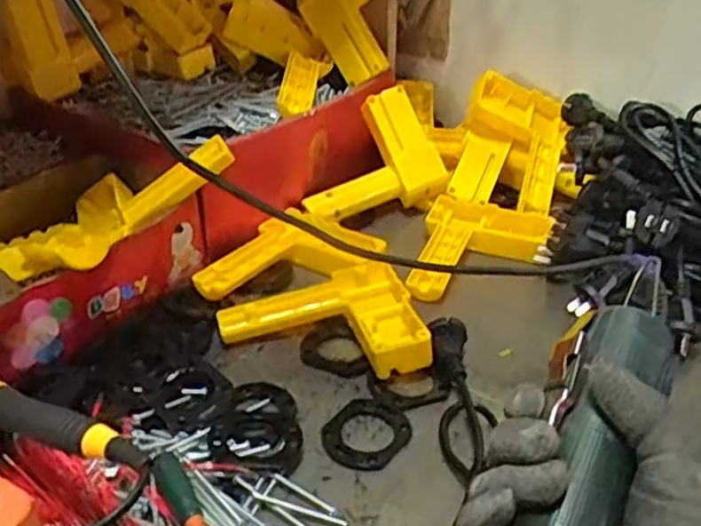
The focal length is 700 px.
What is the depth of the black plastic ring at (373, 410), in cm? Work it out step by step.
Edges: (320, 435), (411, 435)
Actual span ~ 5.9 cm
Span in the image = 411 - 320 = 91 px
Distance from the camera = focal length * actual span / span in the image = 700 * 5.9 / 91 = 45.4 cm
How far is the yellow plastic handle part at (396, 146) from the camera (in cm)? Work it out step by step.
Edges: (301, 203), (429, 135)
Actual span ~ 14.4 cm
Span in the image = sqrt((429 - 301)**2 + (203 - 135)**2) = 145 px
Distance from the camera = focal length * actual span / span in the image = 700 * 14.4 / 145 = 69.5 cm
